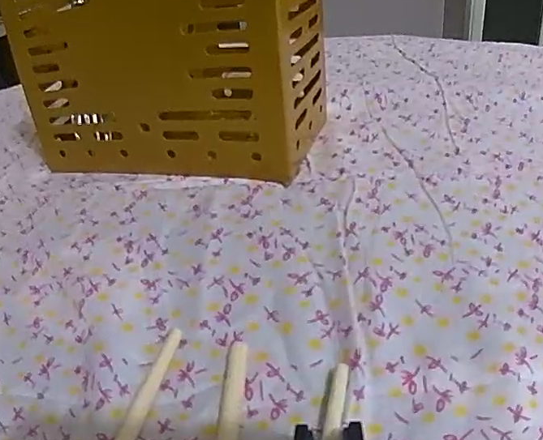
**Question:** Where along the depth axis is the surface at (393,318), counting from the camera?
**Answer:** 158 millimeters

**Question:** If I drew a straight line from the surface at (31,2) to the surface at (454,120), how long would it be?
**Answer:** 233 millimeters

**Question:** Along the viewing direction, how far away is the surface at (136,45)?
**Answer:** 213 millimeters

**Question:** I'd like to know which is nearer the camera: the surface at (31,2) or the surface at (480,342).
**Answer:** the surface at (480,342)

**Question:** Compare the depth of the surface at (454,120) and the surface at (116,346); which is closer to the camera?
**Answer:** the surface at (116,346)

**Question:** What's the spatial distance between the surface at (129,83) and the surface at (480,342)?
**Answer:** 188 millimeters

